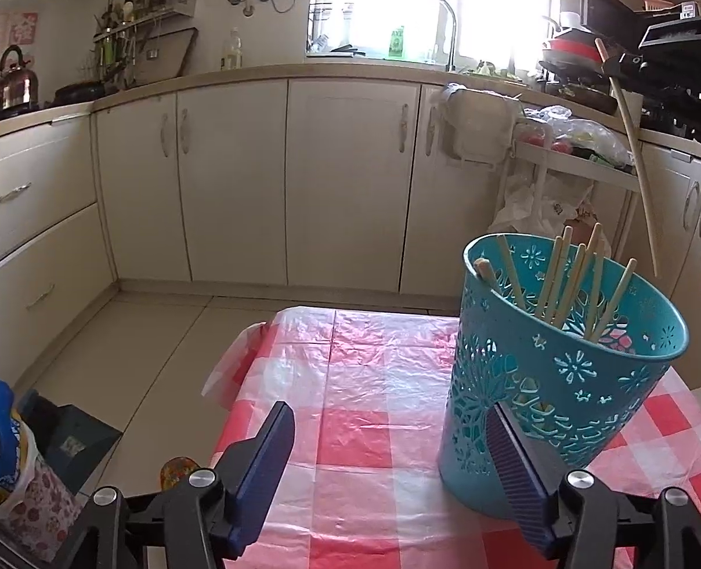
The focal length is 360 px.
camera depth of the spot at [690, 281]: 24.6 inches.
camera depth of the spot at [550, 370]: 4.9 inches.
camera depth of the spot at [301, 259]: 45.5 inches.
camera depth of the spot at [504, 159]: 32.8 inches.
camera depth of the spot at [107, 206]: 42.9 inches.
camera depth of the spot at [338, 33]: 51.3 inches.
